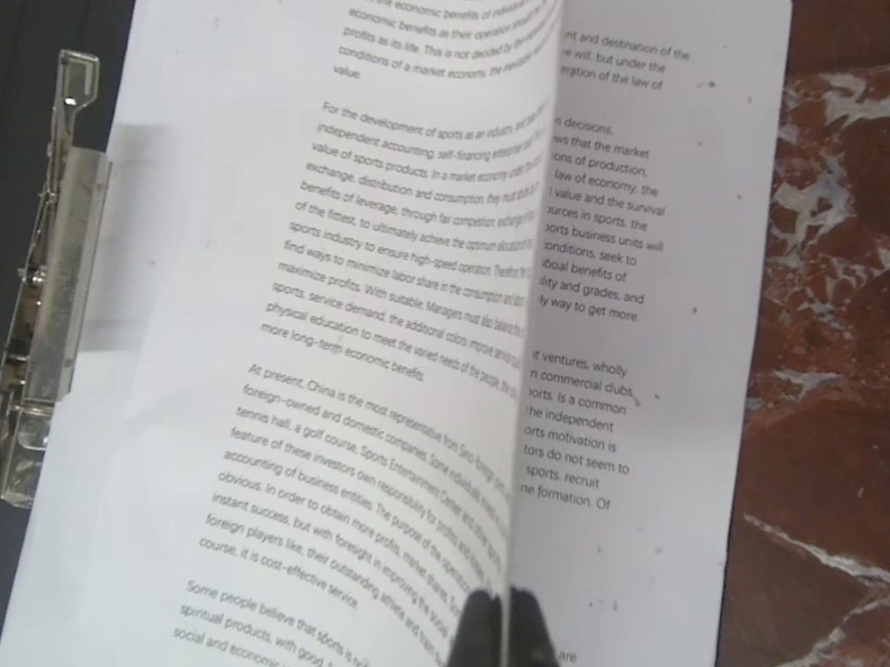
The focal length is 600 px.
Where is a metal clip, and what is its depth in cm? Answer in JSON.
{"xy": [32, 387], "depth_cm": 16.9}
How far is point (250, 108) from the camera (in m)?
0.198
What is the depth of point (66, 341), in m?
0.170
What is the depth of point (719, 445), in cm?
18.7
